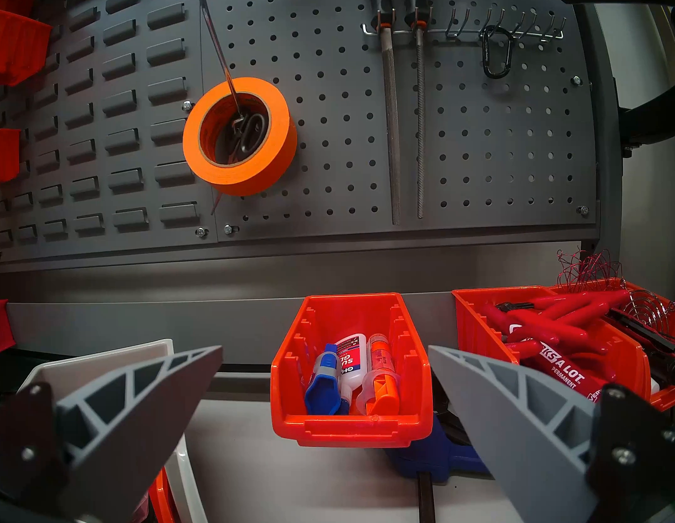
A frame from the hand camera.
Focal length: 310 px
**Question:** Distance of the surface at <450, 57> relative to the surface at <262, 413>?
A: 33.4 cm
B: 69.4 cm
C: 100.1 cm
D: 48.1 cm
**Answer:** D: 48.1 cm

**Question:** Distance of the surface at <131, 150> relative to the surface at <383, 287>?
A: 26.7 cm
B: 60.1 cm
C: 40.0 cm
D: 17.8 cm
**Answer:** C: 40.0 cm

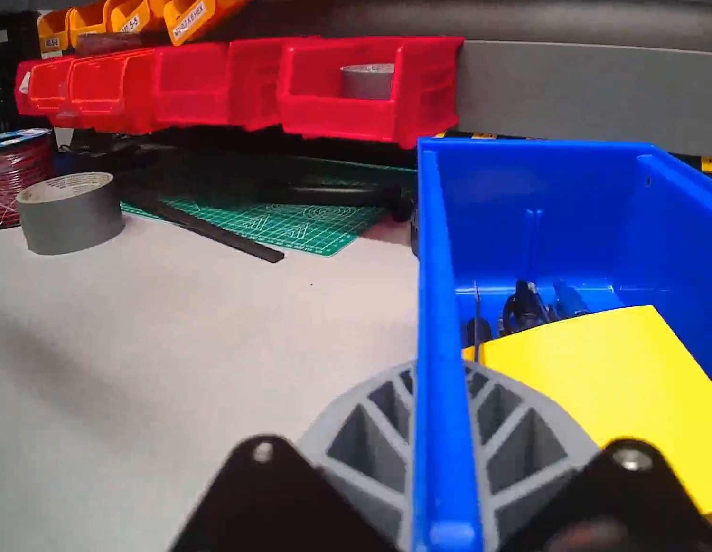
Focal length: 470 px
**Question:** Distance of the surface at <677, 85> relative to the surface at <618, 132>?
A: 3.2 cm
B: 5.9 cm
C: 11.1 cm
**Answer:** B: 5.9 cm

**Question:** Distance of the surface at <269, 250> relative to the surface at <65, 147>?
A: 76.1 cm
B: 25.4 cm
C: 52.8 cm
D: 36.6 cm
**Answer:** C: 52.8 cm

